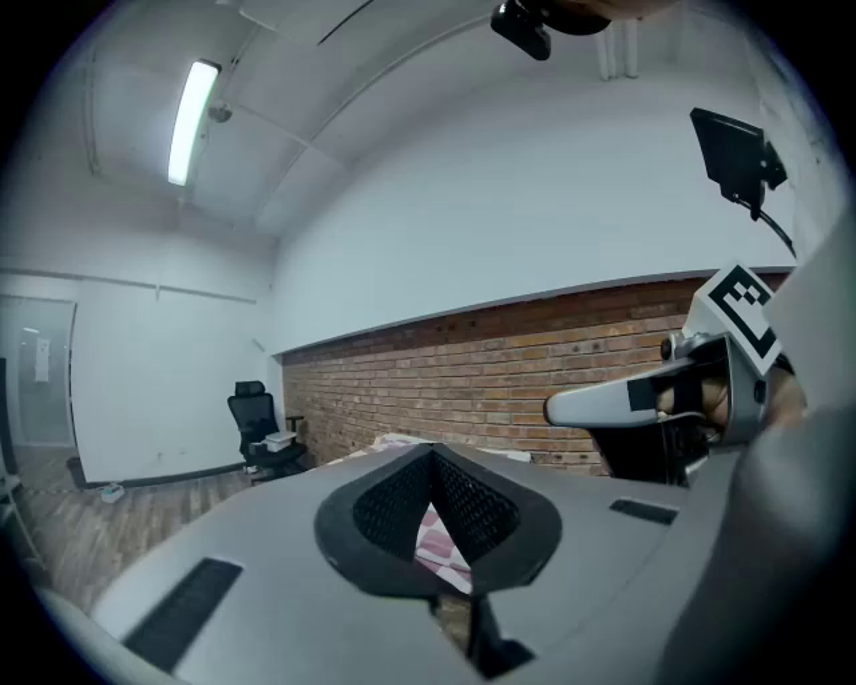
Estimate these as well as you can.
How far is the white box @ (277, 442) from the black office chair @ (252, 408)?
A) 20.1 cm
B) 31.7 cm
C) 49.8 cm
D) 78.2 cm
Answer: C) 49.8 cm
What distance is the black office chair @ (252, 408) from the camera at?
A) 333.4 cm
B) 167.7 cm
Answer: B) 167.7 cm
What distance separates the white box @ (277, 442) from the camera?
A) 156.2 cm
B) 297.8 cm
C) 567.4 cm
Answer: A) 156.2 cm
